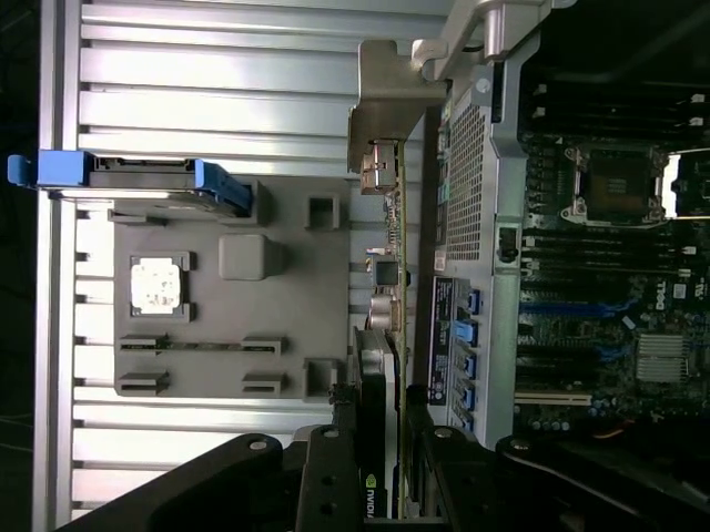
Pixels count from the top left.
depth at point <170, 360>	40.8 cm.
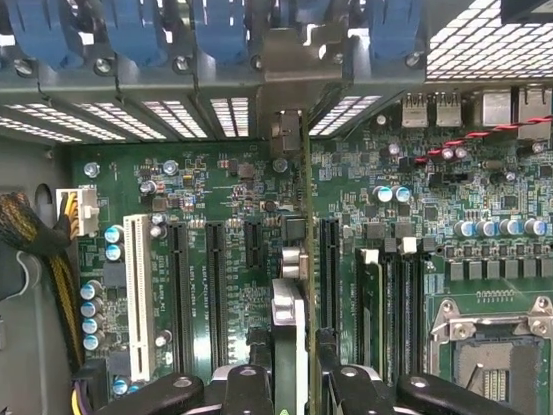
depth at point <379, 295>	19.1 cm.
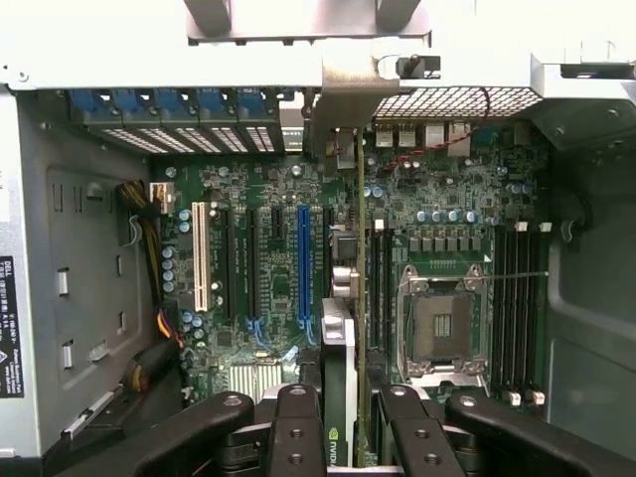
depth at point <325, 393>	12.8 cm.
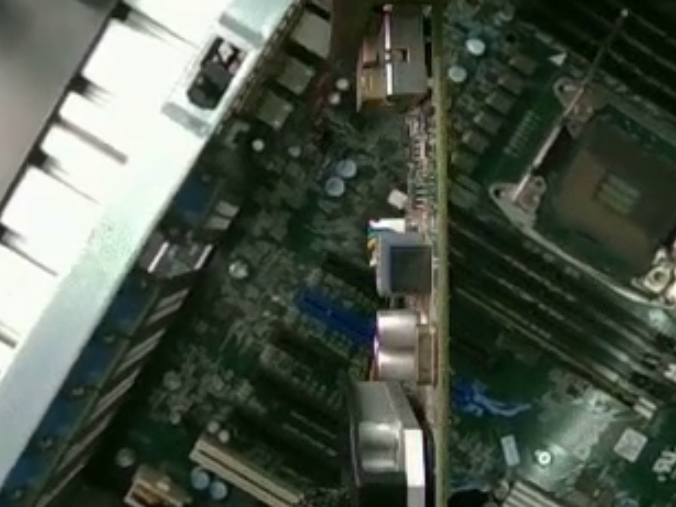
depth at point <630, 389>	40.0 cm.
